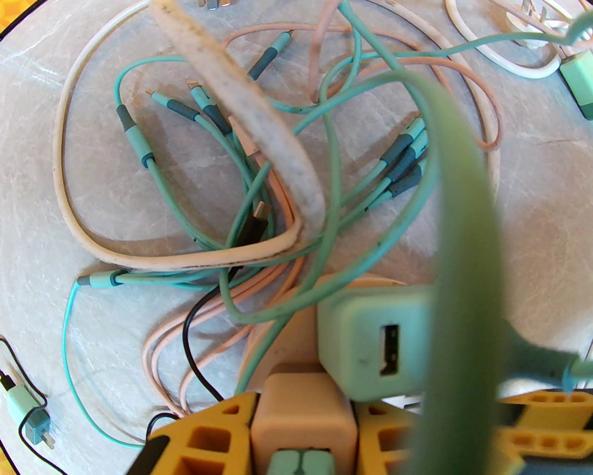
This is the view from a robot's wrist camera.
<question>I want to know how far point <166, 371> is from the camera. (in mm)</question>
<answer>approx. 154 millimetres</answer>
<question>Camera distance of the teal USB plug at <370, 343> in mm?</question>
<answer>approx. 66 millimetres</answer>
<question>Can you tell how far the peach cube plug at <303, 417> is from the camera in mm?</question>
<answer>approx. 63 millimetres</answer>
